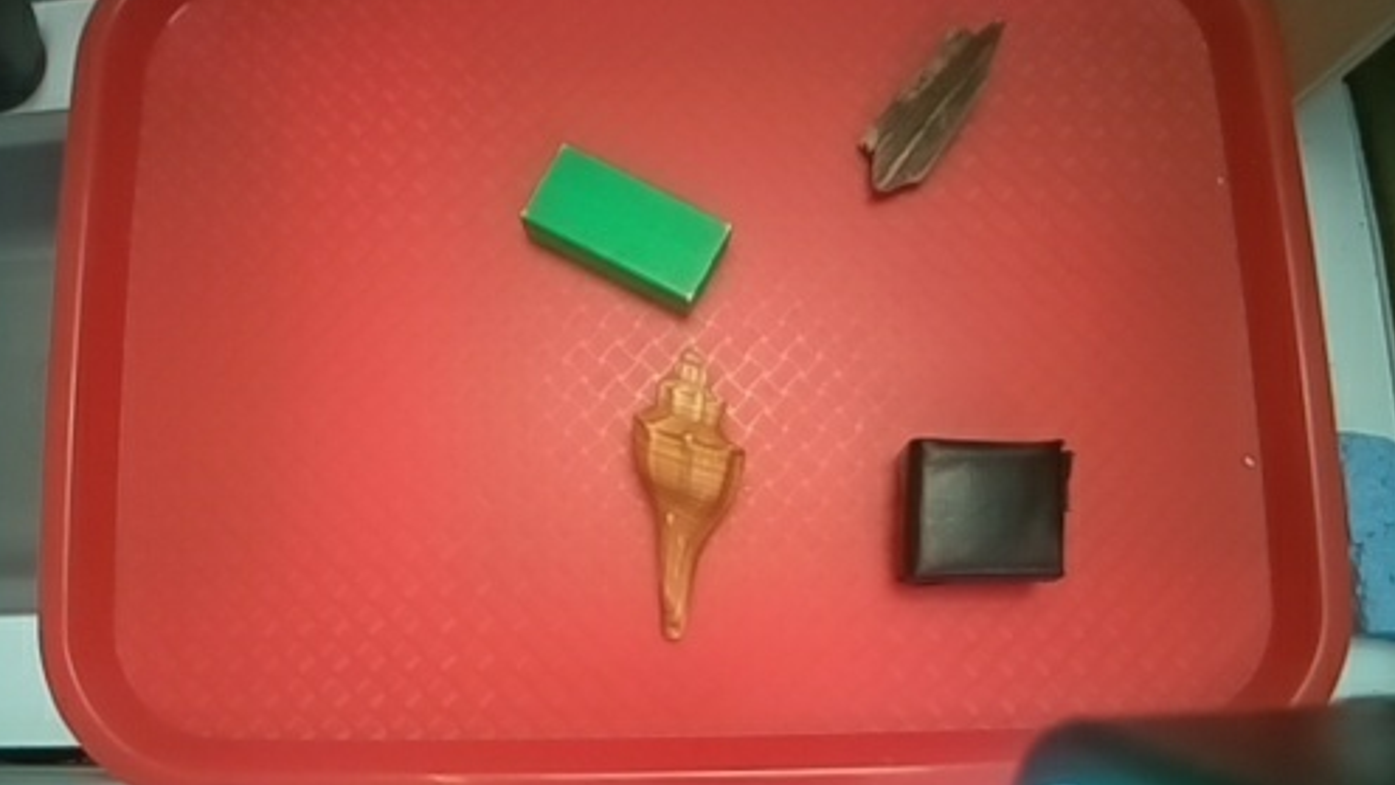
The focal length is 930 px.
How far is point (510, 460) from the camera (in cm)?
29.8
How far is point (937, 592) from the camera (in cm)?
29.5
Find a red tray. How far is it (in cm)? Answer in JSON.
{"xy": [665, 755], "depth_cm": 28.3}
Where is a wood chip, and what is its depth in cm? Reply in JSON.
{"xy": [932, 105], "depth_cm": 30.3}
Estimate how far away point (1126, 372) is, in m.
0.30
